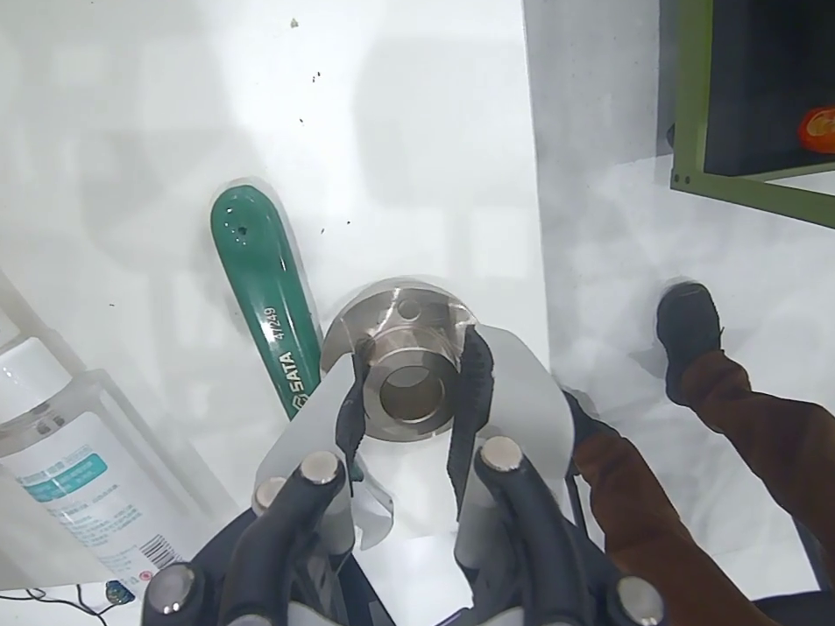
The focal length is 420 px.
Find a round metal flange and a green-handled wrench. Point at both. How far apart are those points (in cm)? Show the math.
Round metal flange: pixel (405, 338), depth ≈ 12.3 cm
Green-handled wrench: pixel (266, 312), depth ≈ 13.5 cm
Difference in the image plane ≈ 4.5 cm
Depth difference = 13.5 − 12.3 = 1.2 cm
Distance = √(difference in the image plane² + depth difference²) = √(4.5² + 1.2²) = 4.7 cm
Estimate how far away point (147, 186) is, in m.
0.123
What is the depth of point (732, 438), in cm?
69.2
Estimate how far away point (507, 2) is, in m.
0.103
